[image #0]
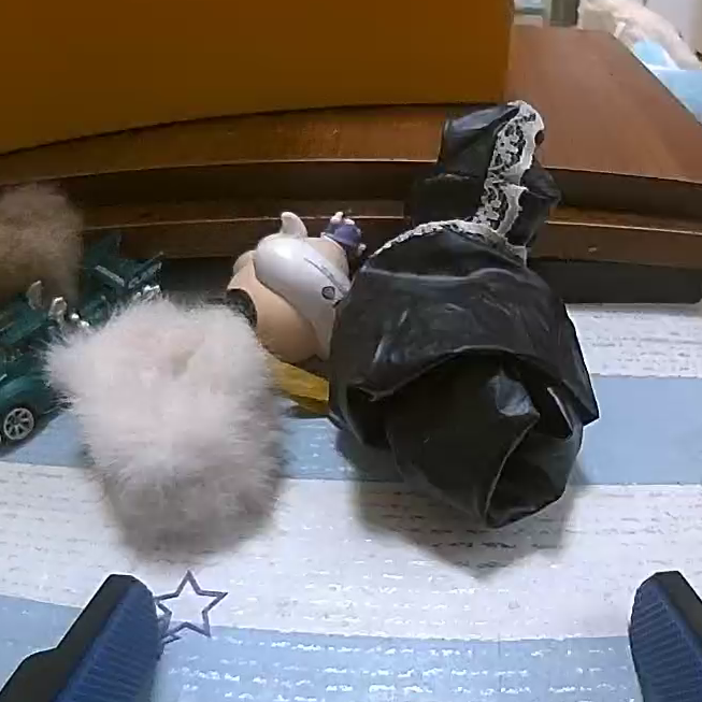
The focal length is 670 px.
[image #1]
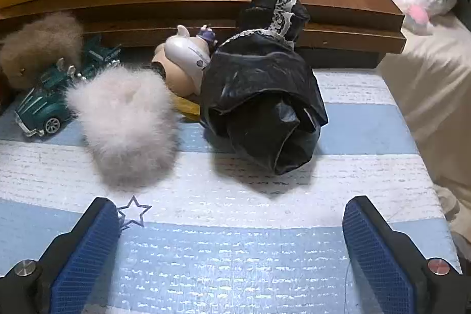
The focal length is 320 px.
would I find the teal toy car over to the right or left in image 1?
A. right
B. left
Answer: B
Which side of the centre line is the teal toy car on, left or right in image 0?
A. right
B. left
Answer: B
